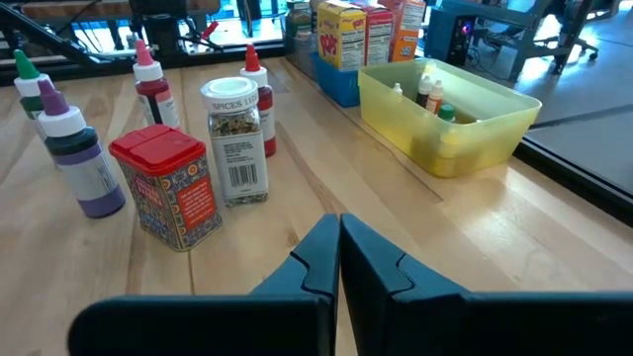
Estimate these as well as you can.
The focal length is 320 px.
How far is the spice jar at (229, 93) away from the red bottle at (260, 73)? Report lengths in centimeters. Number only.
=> 8.6
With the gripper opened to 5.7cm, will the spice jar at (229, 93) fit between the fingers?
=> yes
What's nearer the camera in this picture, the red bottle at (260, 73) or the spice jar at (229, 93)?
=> spice jar
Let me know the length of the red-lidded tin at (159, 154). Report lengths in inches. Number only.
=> 3.9
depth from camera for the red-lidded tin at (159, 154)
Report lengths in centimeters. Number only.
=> 22.2
